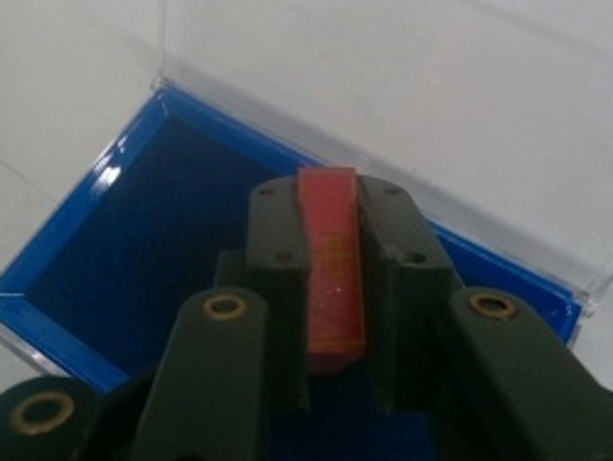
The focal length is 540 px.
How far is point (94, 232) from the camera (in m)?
0.148
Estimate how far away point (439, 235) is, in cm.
13.9
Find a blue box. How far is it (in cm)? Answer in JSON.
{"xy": [126, 230], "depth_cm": 14.8}
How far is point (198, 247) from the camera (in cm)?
14.6
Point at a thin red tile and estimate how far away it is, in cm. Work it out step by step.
Location: (331, 267)
Edge pixels: (327, 170), (337, 371)
Size in pixels = √((337 − 327)² + (371 − 170)²) = 201 px
True size ≈ 3.8 cm
Distance = focal length × true size ÷ size in pixels = 540 × 3.8 ÷ 201 = 10.2 cm
